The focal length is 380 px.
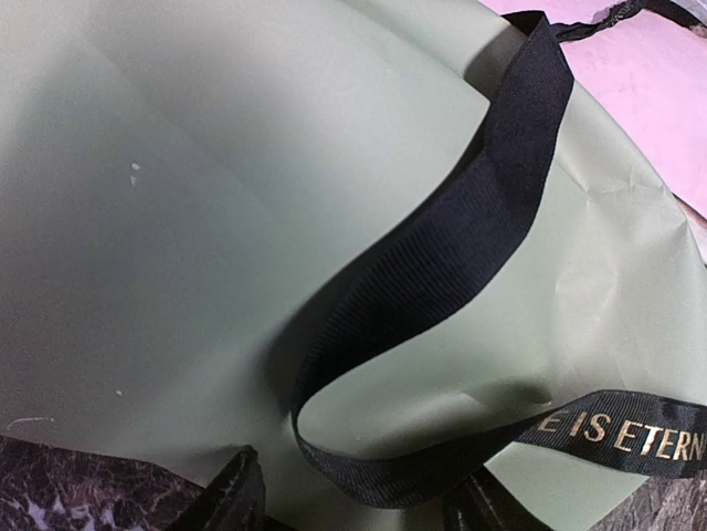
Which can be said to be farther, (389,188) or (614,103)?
(614,103)

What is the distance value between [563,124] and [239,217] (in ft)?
0.364

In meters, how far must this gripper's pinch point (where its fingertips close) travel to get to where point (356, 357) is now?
0.031

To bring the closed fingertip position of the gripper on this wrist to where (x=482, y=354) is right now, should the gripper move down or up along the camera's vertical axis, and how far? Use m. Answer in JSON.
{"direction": "up", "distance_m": 0.030}

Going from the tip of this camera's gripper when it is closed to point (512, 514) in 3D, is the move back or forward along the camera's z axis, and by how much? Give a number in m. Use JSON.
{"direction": "back", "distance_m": 0.036}

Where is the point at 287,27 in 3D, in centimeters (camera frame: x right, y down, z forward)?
(-1.9, -8.0, 10.8)

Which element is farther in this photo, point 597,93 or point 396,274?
point 597,93

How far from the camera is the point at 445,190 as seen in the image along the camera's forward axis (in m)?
0.102

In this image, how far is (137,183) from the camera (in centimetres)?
10.1

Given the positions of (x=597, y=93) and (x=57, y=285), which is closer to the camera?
(x=57, y=285)

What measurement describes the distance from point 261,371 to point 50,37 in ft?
0.490

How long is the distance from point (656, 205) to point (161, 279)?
0.163 meters

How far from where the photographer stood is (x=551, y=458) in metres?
0.093

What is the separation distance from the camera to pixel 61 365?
8.8 cm

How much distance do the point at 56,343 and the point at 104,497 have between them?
1.96 inches

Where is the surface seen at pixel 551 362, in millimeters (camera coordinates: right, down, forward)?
(62, 29, 100)

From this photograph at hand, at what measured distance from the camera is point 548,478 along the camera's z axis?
0.299 feet

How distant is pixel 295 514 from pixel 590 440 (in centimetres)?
9.3

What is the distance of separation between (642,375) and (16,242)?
216 millimetres

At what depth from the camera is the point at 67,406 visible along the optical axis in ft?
0.283

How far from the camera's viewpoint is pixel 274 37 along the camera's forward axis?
10.8 centimetres

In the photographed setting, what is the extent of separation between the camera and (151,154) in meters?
0.103

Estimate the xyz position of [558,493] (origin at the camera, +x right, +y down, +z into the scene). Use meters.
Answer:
(0.066, 0.069, 0.089)

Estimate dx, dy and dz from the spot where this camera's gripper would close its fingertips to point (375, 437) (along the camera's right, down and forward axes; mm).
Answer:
(6, -9, 0)

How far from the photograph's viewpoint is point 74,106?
101mm
